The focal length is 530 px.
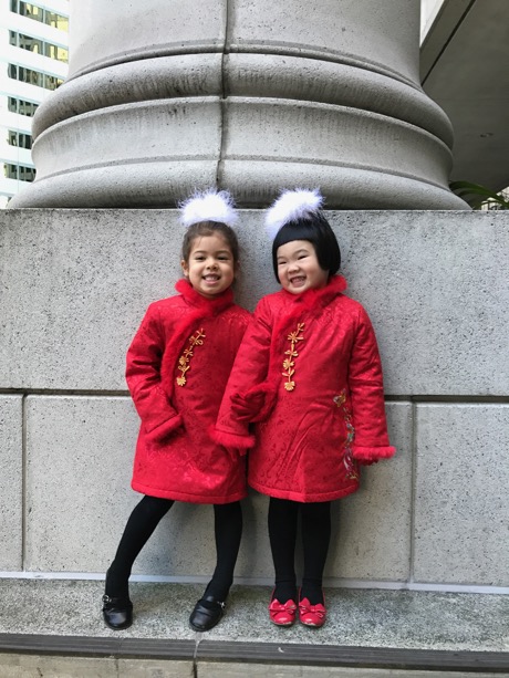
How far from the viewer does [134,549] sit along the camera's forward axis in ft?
7.82

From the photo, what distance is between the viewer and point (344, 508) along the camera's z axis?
8.71ft

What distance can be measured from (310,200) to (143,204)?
0.94m

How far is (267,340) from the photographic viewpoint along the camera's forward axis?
2.37 meters

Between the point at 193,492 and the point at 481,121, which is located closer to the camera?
the point at 193,492

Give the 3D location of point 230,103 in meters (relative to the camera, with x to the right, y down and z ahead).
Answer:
(-0.12, -1.23, 2.77)

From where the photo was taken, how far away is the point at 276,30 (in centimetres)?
283

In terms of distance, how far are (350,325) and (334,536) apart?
109 cm

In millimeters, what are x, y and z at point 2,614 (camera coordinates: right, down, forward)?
(-1119, 1225, 2363)

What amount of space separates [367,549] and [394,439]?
0.56 m

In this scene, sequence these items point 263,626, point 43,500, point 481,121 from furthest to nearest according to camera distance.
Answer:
point 481,121, point 43,500, point 263,626

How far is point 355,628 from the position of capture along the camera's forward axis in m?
2.29

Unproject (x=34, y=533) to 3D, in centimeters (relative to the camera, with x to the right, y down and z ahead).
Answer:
(-112, 100, 272)

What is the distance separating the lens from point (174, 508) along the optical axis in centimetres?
269

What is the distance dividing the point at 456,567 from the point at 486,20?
7.76 meters

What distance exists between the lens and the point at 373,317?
260 centimetres

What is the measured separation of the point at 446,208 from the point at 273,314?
4.35ft

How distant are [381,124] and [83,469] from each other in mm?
2424

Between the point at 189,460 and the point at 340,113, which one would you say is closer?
the point at 189,460

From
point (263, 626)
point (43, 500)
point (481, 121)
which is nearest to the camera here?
point (263, 626)

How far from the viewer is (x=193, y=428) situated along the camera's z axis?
93.9 inches

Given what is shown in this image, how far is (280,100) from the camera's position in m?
2.78
